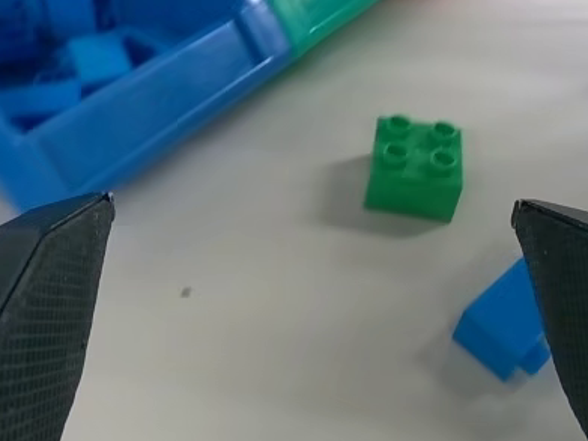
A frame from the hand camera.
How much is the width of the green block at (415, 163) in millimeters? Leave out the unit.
32
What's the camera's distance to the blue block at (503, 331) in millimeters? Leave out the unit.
167
